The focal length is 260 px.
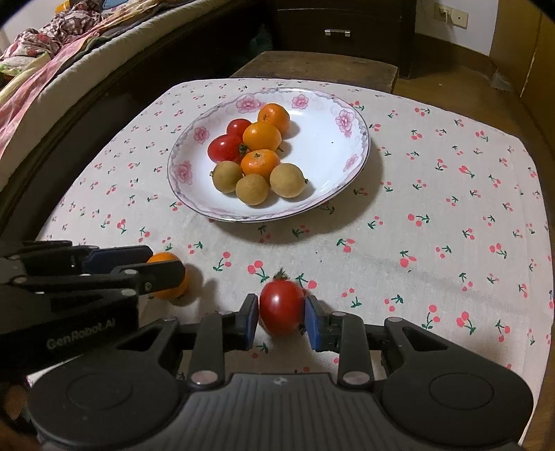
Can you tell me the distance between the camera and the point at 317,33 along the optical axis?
2.389ft

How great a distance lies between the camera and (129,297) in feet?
0.317

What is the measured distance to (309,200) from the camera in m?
0.197

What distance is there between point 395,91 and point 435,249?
833 mm

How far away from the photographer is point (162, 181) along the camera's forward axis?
26.0 centimetres

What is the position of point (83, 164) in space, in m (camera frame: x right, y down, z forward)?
(-0.343, -0.134, 0.341)

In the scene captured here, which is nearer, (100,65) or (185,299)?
(185,299)

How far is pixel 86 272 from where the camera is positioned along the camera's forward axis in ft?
0.449

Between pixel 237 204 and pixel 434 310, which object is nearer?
pixel 434 310

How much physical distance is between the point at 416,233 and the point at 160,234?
22.6cm

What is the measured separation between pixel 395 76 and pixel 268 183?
333 mm

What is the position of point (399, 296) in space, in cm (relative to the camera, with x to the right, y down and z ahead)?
(8.5, 3.9, 16.7)

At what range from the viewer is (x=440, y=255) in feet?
0.572

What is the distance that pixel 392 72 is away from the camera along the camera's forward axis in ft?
1.125

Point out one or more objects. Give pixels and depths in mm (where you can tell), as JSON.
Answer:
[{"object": "cherry tomato", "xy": [282, 308], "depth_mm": 136}, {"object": "bed", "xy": [52, 62]}, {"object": "cherry-print cloth", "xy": [434, 194], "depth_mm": 201}]

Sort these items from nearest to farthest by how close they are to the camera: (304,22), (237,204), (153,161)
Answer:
(237,204) < (153,161) < (304,22)

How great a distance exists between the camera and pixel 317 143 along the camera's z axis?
24.3cm

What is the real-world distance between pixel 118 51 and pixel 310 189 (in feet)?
1.544
